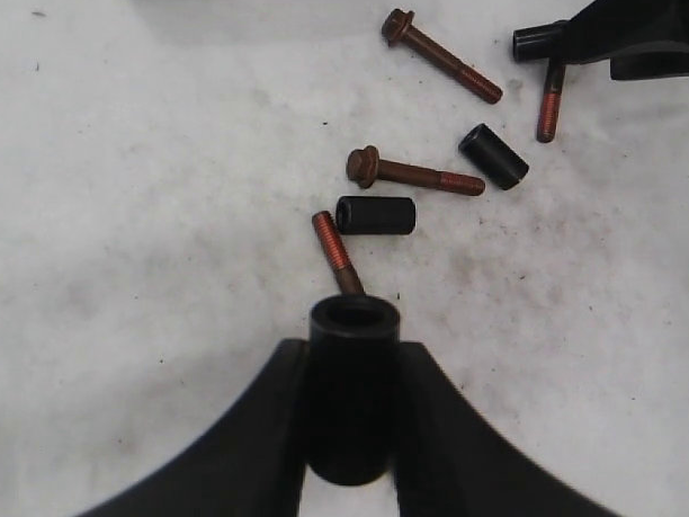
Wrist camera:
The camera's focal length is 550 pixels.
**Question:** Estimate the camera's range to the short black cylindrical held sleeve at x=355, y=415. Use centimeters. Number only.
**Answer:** 10.7

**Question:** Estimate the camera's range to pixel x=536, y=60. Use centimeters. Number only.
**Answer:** 32.2

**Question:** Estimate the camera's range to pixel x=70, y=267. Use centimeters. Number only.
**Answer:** 21.4

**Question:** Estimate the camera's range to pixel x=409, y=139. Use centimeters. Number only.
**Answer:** 28.1

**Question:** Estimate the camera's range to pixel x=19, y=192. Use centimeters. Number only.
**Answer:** 21.4

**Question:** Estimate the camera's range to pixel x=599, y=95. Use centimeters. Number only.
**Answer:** 33.4

